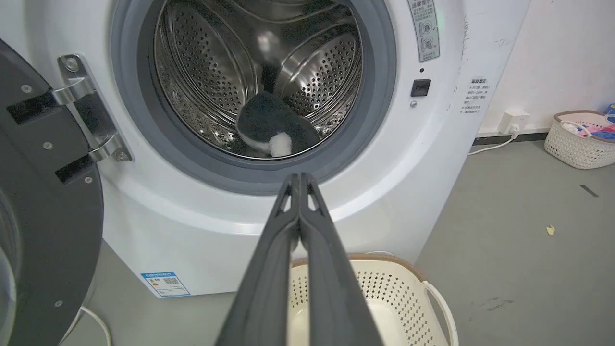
The plush laundry seen at (271, 127) and the cream basket seen at (379, 283): distance (inches)? Roughly is fine. Leave out the unit. Answer: 17
I'd like the distance from the camera to the plush laundry seen at (271, 127). (in inches) Roughly is fine. Leave out the unit. Answer: 22
Could you work out the distance between the washing machine seen at (408, 168) and the point at (115, 195) (inches)? Roughly is fine. Leave out the unit. Answer: 17
Say the depth of the washing machine seen at (408, 168). (in inches) Roughly is fine. Leave out the unit. Answer: 14
Do you think the cream basket seen at (379, 283) or the point at (115, 195) is closer to the camera? Answer: point at (115, 195)
